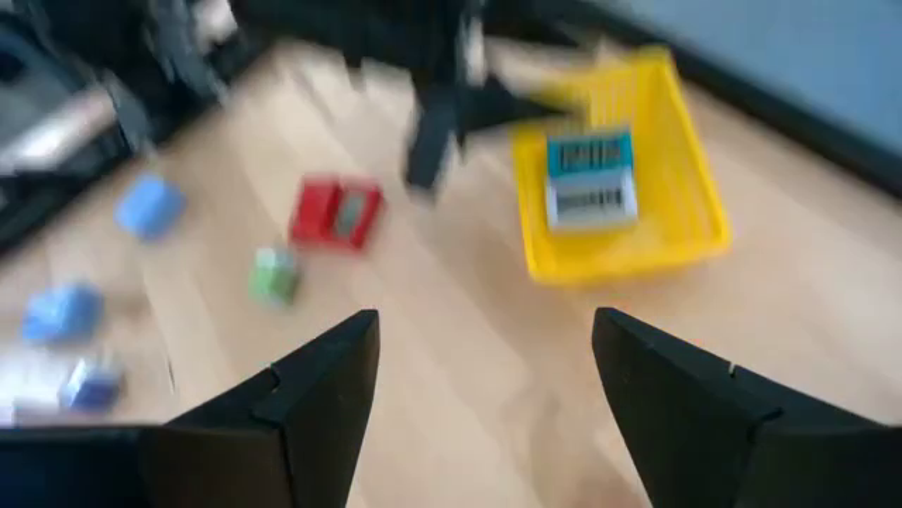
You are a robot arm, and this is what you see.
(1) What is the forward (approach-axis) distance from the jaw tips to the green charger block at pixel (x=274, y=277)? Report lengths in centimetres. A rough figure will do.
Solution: 24
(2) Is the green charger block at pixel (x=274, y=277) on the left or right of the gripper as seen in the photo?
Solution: left
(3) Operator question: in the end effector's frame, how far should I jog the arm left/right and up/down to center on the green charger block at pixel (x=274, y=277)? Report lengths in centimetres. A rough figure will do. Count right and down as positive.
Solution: -15, 9
